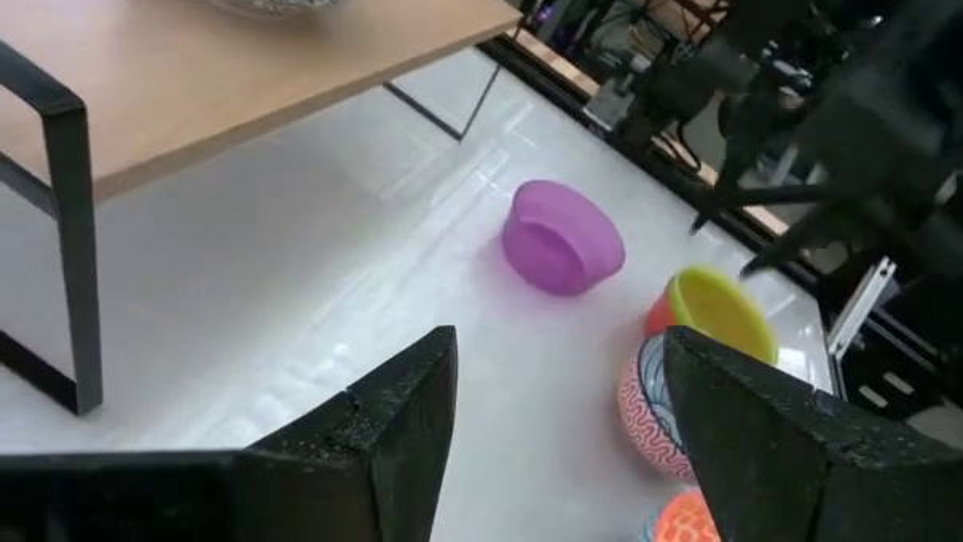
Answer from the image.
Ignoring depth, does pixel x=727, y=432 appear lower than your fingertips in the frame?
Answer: yes
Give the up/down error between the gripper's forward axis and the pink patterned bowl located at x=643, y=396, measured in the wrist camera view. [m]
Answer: 0.171 down
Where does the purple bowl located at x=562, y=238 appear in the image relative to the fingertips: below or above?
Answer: above
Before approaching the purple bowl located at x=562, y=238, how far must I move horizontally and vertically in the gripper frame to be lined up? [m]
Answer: 0.033 right / 0.090 down
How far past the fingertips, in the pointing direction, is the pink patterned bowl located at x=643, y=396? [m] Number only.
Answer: 0.232
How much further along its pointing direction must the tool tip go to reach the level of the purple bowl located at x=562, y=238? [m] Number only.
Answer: 0.366
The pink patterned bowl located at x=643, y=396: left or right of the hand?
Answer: right
